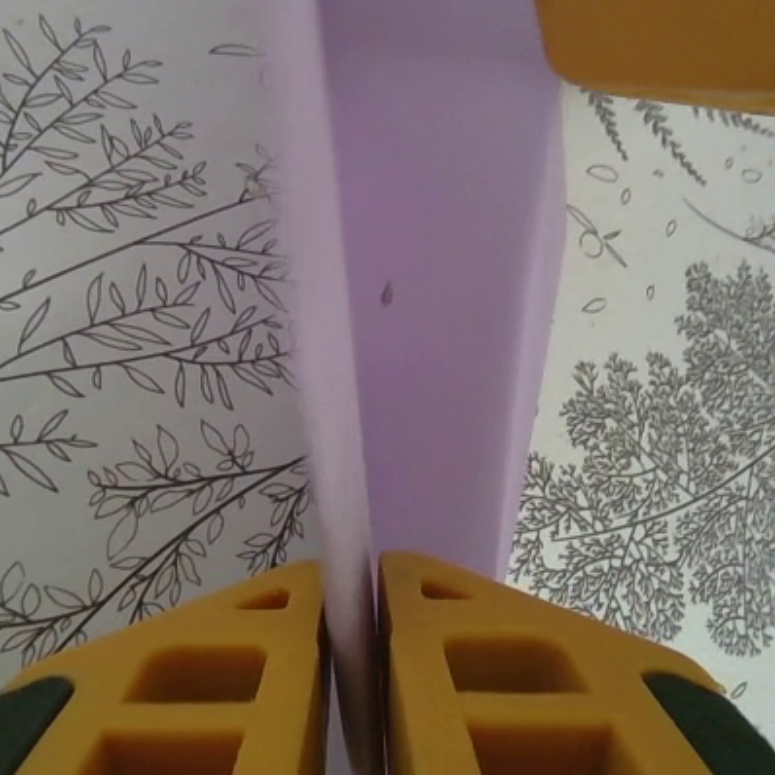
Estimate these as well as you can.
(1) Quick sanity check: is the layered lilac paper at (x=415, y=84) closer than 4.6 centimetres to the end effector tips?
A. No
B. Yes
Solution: A.
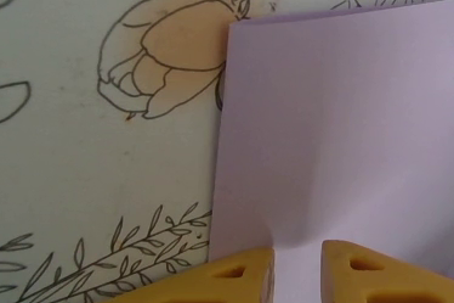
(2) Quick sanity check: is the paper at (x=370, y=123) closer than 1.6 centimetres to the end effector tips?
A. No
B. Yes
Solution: A.
